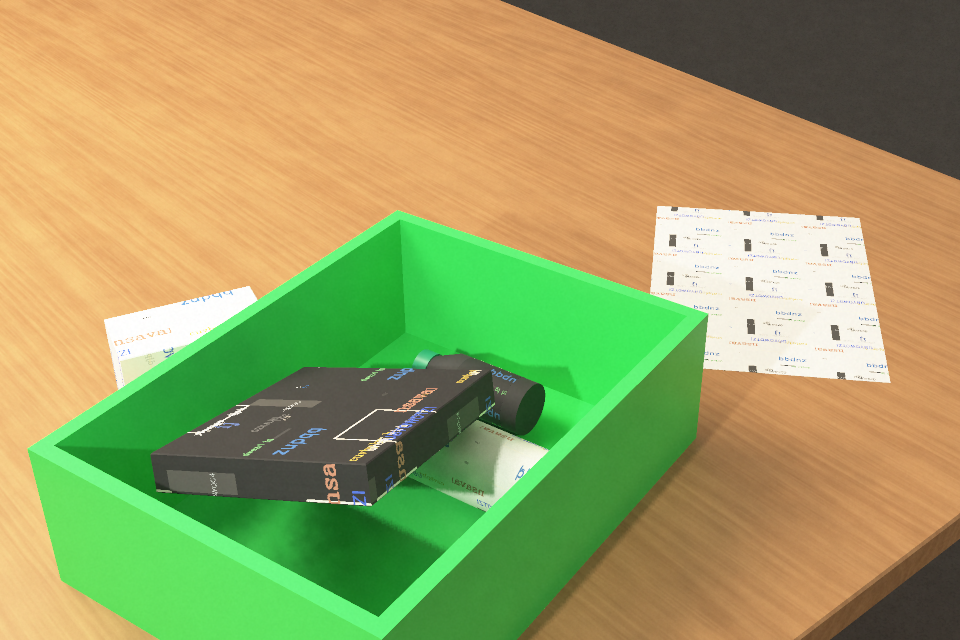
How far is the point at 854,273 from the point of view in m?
1.272

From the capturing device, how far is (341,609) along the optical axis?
740mm

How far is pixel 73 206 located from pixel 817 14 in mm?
3136

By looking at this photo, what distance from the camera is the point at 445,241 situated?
110.6 cm

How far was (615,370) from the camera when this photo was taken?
106.1 cm

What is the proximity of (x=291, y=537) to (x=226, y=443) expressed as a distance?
13.1 centimetres

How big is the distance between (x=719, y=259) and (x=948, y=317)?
0.223m

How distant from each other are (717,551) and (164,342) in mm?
465

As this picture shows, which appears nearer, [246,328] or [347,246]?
[246,328]

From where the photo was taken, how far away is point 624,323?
1032 mm

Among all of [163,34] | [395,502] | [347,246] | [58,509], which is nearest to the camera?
[58,509]

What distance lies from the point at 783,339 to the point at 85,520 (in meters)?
0.630

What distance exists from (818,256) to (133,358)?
67.3 cm

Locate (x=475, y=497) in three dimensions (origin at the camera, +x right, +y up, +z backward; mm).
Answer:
(-3, -130, -955)

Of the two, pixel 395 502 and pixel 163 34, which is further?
pixel 163 34

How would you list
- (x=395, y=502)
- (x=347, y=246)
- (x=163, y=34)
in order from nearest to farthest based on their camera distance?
(x=395, y=502), (x=347, y=246), (x=163, y=34)

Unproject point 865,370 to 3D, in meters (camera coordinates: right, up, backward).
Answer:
(0.335, -0.044, -1.136)

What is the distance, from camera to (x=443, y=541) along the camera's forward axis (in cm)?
95.7

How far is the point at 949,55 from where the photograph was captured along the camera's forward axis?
3752 mm

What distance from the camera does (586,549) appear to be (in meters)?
0.935

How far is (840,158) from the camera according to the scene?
148.4cm

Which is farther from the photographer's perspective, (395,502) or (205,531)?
(395,502)

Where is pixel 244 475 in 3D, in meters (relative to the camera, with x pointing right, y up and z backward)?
(-0.150, -0.099, -0.832)
